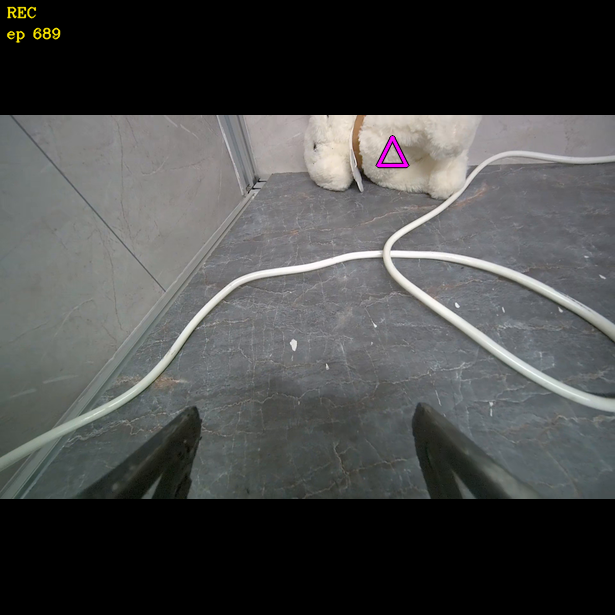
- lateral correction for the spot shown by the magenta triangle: right
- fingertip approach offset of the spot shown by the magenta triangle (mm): 251
